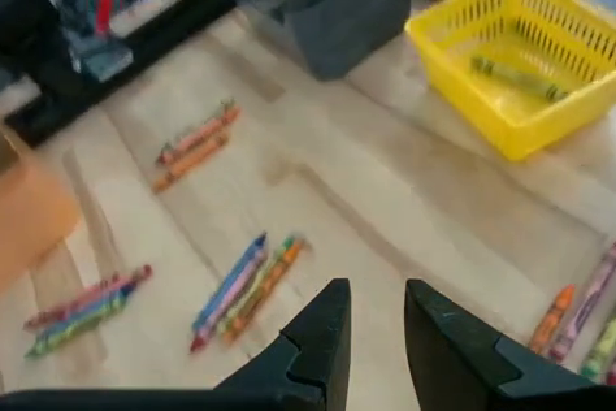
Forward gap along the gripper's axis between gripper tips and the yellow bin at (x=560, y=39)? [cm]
approximately 27.5 centimetres

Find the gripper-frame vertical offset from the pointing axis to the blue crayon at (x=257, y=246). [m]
0.072 metres down

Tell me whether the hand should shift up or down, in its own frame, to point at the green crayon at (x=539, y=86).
up

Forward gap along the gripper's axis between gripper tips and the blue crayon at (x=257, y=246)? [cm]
approximately 21.6 centimetres

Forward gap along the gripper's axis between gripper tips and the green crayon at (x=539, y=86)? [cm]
approximately 26.4 centimetres

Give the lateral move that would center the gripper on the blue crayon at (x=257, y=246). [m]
0.084 metres left

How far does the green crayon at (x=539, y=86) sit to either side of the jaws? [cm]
14.3 centimetres right

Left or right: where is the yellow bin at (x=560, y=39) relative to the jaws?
right

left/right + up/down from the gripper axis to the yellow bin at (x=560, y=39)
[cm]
15.9 centimetres right; 8.3 centimetres up

